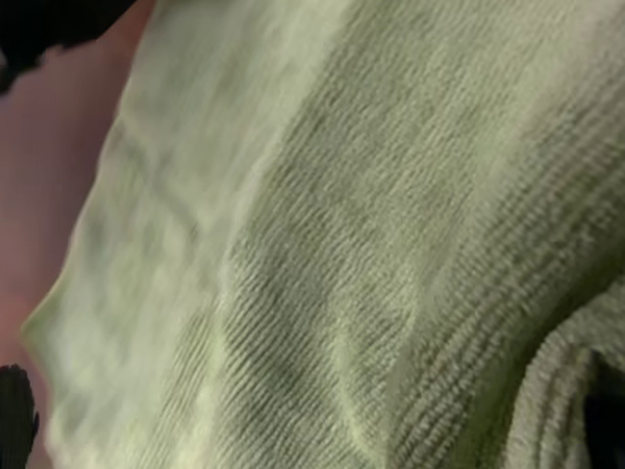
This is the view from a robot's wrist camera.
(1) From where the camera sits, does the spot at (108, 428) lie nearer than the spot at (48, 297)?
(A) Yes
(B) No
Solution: (A) Yes
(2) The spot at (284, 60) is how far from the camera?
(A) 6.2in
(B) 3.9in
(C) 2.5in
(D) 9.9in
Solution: (A) 6.2in
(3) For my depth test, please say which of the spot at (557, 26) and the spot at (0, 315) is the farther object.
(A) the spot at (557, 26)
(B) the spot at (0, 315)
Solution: (B) the spot at (0, 315)
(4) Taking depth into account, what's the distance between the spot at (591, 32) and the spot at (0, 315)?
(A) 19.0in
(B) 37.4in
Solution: (A) 19.0in
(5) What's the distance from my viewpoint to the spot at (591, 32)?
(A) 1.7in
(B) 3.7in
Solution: (B) 3.7in
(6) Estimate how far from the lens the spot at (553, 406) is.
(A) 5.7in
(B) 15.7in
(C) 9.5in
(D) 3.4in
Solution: (D) 3.4in
